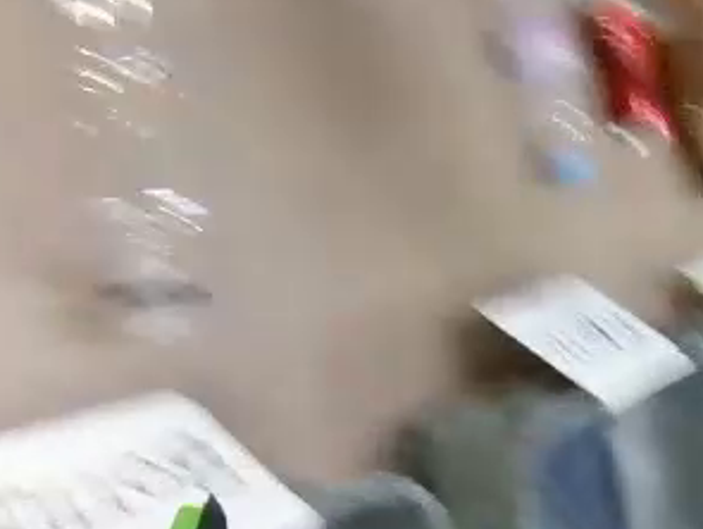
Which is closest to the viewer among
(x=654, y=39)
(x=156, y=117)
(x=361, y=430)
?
(x=156, y=117)

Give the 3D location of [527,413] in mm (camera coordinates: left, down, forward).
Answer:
(-98, 83, 471)

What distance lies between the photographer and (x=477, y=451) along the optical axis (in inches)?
17.84

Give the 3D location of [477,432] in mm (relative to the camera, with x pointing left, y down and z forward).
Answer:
(-70, 93, 468)

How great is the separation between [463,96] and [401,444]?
0.27 metres

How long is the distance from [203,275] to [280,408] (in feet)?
0.27

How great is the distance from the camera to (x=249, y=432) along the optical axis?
0.44 metres

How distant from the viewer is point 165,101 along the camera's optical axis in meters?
0.44

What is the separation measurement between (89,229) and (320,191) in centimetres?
15.5

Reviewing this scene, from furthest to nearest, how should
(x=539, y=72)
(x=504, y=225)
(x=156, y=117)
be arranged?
(x=539, y=72) > (x=504, y=225) > (x=156, y=117)

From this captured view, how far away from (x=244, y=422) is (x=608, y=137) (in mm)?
488

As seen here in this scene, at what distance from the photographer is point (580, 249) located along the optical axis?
0.69m

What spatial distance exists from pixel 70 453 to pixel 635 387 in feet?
1.11

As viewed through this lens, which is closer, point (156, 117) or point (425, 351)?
point (156, 117)

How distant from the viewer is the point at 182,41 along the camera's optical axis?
1.503ft

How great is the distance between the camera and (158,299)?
413 millimetres

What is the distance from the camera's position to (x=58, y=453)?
0.34 meters

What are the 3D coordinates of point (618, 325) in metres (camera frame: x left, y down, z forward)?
(-0.184, 0.041, 0.576)

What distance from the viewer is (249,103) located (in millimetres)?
482

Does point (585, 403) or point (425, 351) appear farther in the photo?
point (425, 351)

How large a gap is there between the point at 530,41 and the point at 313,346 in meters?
0.37

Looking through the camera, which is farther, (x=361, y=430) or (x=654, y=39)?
(x=654, y=39)

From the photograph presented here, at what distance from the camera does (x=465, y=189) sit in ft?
1.99
